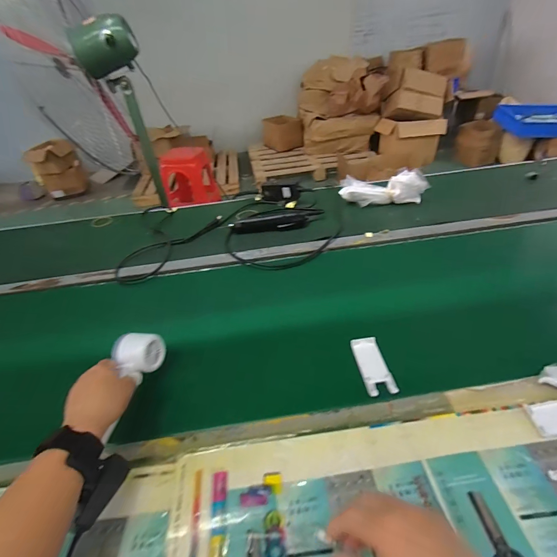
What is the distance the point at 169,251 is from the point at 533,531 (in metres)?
0.80

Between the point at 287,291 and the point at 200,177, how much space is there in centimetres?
195.4

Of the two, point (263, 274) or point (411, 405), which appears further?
point (263, 274)

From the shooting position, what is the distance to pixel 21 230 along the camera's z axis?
3.176 feet

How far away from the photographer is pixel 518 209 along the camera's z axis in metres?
1.02

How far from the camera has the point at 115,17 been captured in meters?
1.06

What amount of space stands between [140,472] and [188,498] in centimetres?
7.2

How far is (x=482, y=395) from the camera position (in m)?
0.45

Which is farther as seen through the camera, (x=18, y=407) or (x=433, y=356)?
(x=18, y=407)

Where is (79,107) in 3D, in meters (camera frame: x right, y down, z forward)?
(-0.716, -0.615, 1.185)

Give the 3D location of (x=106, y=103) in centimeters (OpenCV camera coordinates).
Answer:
(-62.9, -64.0, 120.5)

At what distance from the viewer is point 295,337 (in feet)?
2.51

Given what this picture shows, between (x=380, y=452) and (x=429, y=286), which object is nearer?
(x=380, y=452)

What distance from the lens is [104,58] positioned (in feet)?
3.59

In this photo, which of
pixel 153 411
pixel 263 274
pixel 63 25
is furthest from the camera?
pixel 63 25

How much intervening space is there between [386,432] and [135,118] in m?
1.34

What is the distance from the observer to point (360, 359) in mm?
525

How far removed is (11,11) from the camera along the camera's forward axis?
2.963 feet

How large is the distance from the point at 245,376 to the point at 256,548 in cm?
37.8

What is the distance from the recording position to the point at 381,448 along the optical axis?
40.2 centimetres

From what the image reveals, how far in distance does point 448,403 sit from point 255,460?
0.27 metres

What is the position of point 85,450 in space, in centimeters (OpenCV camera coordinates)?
(-19.4, 17.3, 33.1)

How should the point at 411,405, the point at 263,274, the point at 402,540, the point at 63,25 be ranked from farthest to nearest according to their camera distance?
the point at 63,25 → the point at 263,274 → the point at 411,405 → the point at 402,540
